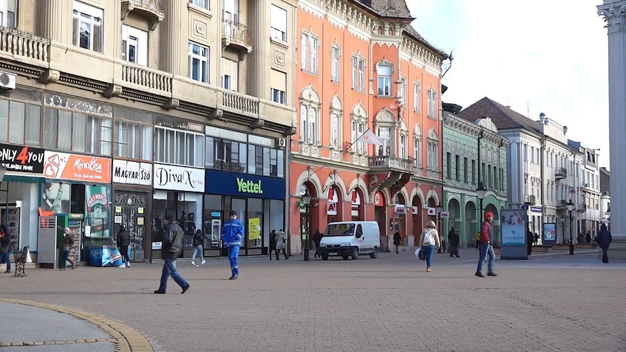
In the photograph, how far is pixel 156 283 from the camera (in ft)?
71.5

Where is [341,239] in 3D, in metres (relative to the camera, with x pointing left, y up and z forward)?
(-1.36, -3.01, 40.50)

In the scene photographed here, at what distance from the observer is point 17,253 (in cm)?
2911

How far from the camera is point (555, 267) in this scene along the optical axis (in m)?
31.4

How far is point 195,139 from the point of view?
3828cm

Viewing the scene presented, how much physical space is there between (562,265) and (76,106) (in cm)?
1958

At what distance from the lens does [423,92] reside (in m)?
63.6

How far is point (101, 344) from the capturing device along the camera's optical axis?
9.94 metres

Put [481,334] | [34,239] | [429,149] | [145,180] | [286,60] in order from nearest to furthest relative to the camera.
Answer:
[481,334], [34,239], [145,180], [286,60], [429,149]

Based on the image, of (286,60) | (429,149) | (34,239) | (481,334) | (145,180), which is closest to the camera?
(481,334)

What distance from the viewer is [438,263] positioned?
1457 inches

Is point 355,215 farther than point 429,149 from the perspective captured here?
No

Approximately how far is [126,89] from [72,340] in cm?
2420

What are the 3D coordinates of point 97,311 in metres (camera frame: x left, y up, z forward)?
(3.56, -2.24, 14.04)

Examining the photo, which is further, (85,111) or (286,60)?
(286,60)

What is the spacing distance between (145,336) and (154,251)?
25.1m

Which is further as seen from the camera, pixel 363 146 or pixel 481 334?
pixel 363 146

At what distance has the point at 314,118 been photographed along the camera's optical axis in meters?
48.9

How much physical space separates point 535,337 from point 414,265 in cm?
2216

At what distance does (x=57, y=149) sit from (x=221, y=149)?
10.7 meters

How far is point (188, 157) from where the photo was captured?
3778 centimetres

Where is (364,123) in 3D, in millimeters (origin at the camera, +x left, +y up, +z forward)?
(-3328, 3391, 54875)

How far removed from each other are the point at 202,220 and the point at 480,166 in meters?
41.1
